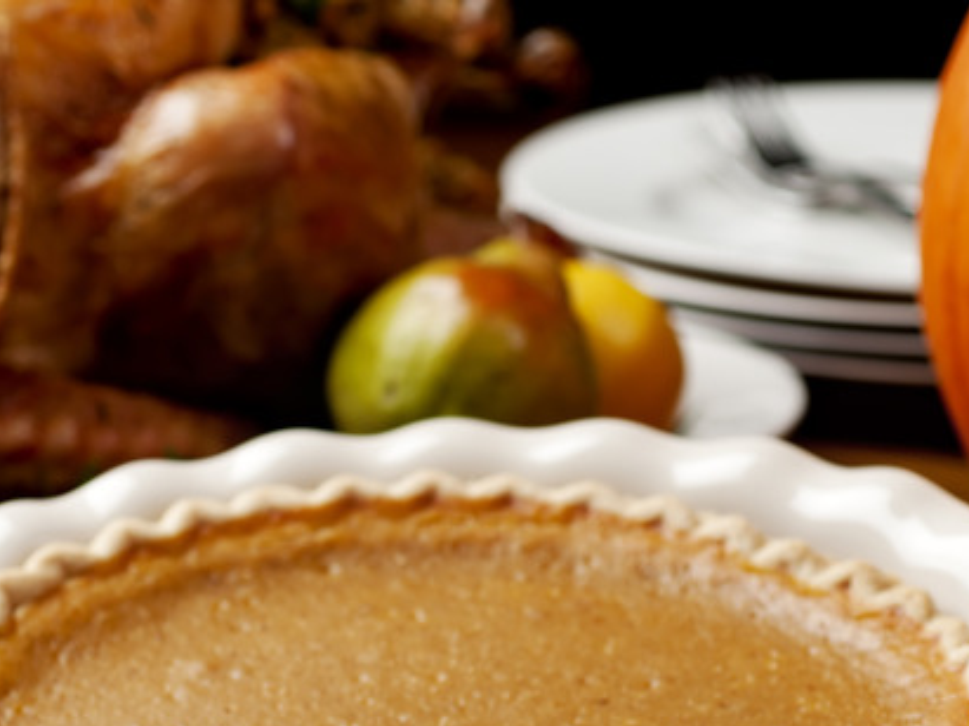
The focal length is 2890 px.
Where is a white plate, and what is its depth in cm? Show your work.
Position in the image: (717, 194)
Edge pixels: (501, 180), (915, 185)
Span in pixels = sqrt((915 - 501)**2 + (185 - 180)**2) = 414 px
Physical span ~ 15.7 cm
Depth = focal length * physical span / span in pixels = 2890 * 15.7 / 414 = 109.6 cm
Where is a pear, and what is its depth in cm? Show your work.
Position in the image: (465, 345)
Edge pixels: (328, 371), (578, 321)
Span in pixels = sqrt((578 - 328)**2 + (371 - 321)**2) = 255 px
Physical span ~ 7.6 cm
Depth = focal length * physical span / span in pixels = 2890 * 7.6 / 255 = 86.1 cm
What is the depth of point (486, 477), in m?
0.78
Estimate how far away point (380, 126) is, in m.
0.89
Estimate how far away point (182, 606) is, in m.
0.72
